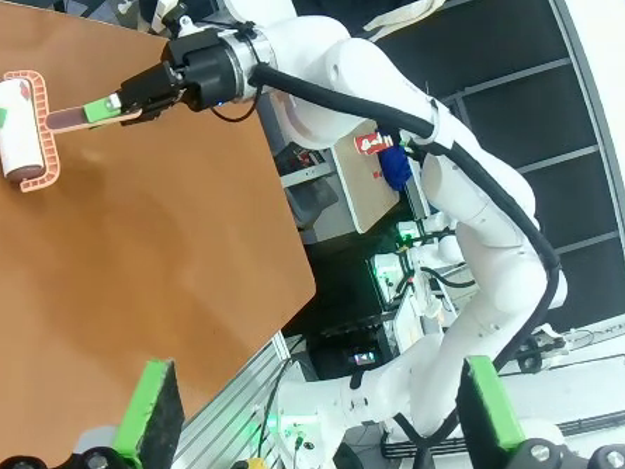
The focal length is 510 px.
Operator: How far into the scene is the spot at pixel (149, 230), counting from the camera? Use inches. Round it. Format: JSON
Robot: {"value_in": 27}
Operator: Give me the range from the camera to the spot at pixel (267, 84). Use inches. Round it. Format: JSON
Robot: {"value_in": 22}
Operator: depth of the spot at pixel (549, 2) relative to the spot at pixel (281, 347), how much more
Use inches. Round it. Format: JSON
Robot: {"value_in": 80}
Operator: Which has the larger distance to the camera, the spot at pixel (351, 152) or the spot at pixel (66, 166)? Format: JSON
Robot: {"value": "spot at pixel (351, 152)"}
Operator: Could you estimate how far the spot at pixel (590, 76) is from the camera? Use inches. Round it. Format: JSON
Robot: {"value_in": 121}
Operator: How far would I have to move to get from the spot at pixel (549, 2) to the spot at pixel (281, 347) in a straight line? Use inches. Round it. Format: JSON
Robot: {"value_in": 130}
